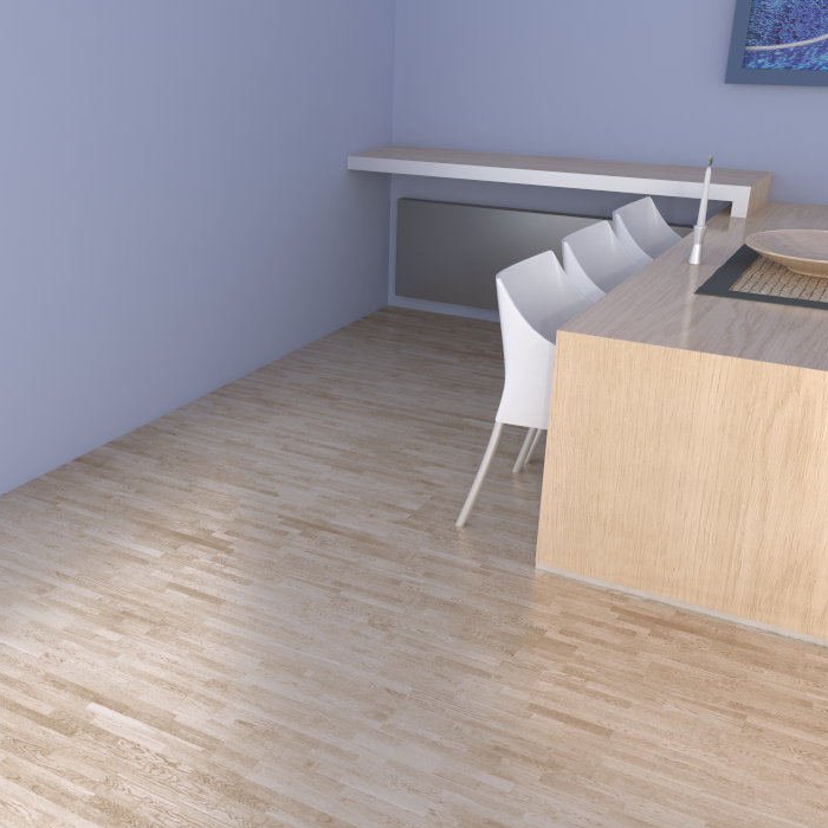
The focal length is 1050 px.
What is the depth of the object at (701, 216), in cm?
339.8
